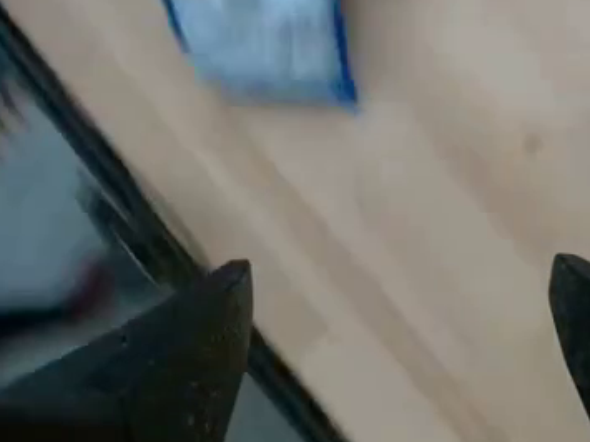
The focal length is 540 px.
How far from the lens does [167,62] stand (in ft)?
1.368

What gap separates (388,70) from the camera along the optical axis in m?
0.361

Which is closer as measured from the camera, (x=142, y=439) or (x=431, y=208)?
(x=142, y=439)

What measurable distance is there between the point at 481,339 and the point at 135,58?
1.088ft

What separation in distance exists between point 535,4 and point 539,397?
0.262m

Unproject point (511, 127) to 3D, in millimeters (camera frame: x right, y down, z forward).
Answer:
(142, -62, 339)

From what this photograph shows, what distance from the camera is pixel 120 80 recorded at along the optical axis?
1.423 ft

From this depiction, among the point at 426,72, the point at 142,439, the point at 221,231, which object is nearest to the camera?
the point at 142,439

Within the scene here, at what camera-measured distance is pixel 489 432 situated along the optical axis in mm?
376

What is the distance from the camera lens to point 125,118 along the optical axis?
17.24 inches

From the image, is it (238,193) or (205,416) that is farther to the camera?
(238,193)

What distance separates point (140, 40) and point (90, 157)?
4.03 inches

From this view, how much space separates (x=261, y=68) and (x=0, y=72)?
0.845 ft

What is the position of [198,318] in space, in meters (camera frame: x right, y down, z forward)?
(-0.014, 0.014, 0.080)

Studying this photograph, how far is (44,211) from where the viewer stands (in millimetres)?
476

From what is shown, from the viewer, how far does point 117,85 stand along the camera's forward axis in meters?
0.435

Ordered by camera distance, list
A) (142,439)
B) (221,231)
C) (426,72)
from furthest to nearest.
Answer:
1. (221,231)
2. (426,72)
3. (142,439)

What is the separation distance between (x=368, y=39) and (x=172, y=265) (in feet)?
0.702

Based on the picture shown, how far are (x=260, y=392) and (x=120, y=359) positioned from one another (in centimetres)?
38.4

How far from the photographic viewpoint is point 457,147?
0.353m

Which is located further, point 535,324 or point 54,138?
point 54,138

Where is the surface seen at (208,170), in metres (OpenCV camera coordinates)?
(-0.064, -0.039, 0.420)

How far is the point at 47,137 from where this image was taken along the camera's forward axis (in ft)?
1.521
